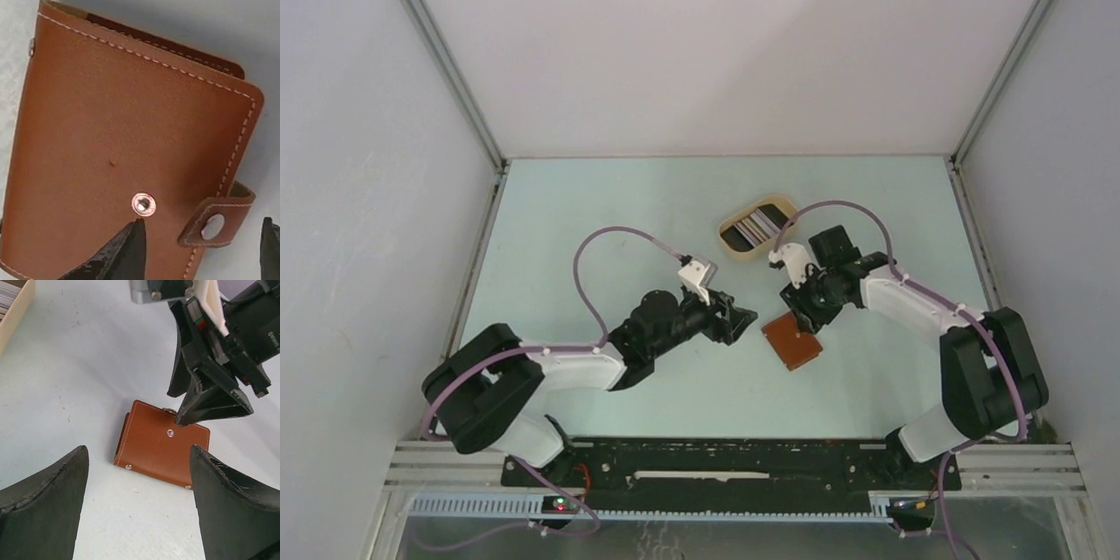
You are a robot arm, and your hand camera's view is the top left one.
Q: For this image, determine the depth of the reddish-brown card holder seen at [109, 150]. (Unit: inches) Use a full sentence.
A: The z-distance from the camera to the reddish-brown card holder seen at [109, 150] is 6.5 in.
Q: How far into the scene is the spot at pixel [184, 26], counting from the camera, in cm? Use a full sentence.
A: The distance between the lens and the spot at pixel [184, 26] is 16.6 cm.
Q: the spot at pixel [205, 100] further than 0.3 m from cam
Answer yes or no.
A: no
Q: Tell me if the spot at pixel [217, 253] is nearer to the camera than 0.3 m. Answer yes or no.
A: yes
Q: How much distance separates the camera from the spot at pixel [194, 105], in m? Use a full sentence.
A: From where the picture was taken, the spot at pixel [194, 105] is about 0.151 m away.
